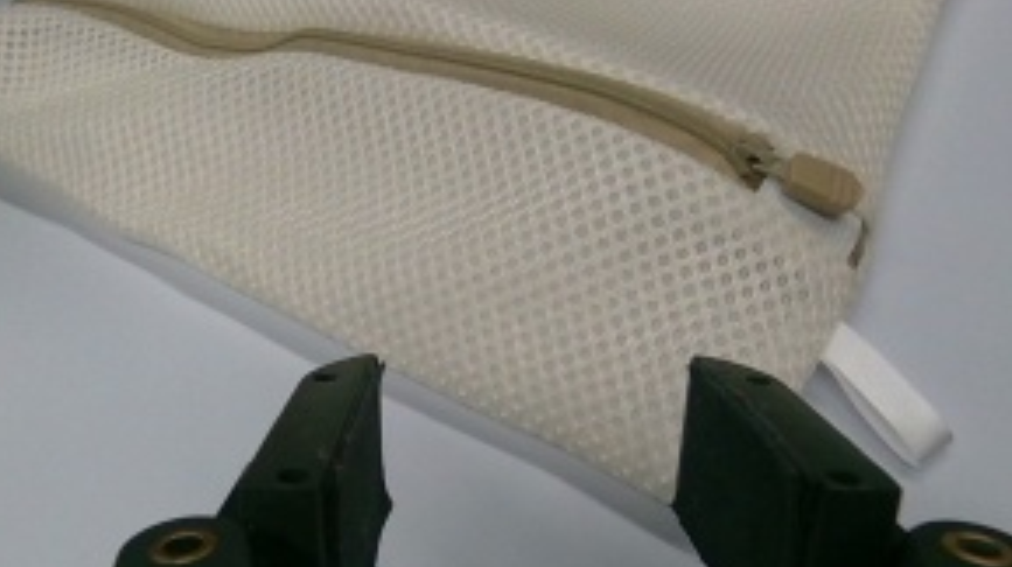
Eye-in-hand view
Whats the length of the white tag
In centimetres, please.
3.1 cm
will need to grip the white tag, how wide is it
In centimetres, please.
1.3 cm
Estimate depth: the white tag. In centimetres, please.
16.3 cm
